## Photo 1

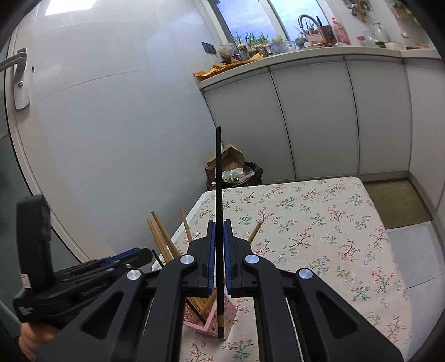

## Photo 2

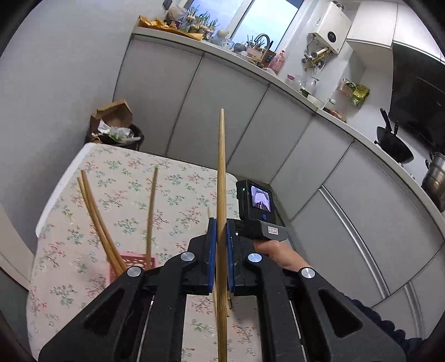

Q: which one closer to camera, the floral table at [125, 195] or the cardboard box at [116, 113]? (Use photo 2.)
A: The floral table.
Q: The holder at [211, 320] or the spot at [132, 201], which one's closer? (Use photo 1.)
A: The holder at [211, 320].
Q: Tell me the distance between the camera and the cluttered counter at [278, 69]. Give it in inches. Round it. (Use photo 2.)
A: 49 in.
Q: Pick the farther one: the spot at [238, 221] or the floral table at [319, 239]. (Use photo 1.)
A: The spot at [238, 221].
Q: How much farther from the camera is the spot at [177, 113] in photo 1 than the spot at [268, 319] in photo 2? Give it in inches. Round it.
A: 27 in.
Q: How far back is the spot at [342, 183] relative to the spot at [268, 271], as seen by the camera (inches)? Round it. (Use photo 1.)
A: 14 in.
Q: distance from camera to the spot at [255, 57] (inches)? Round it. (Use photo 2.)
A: 43 in.
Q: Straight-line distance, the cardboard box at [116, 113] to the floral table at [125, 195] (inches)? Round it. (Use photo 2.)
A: 21 in.
